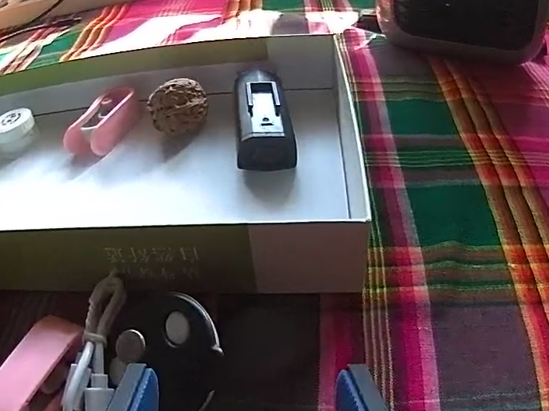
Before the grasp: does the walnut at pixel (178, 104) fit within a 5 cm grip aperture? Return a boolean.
true
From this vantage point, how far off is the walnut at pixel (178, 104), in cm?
22.8 cm
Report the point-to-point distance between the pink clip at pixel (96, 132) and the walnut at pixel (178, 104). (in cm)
4.5 cm
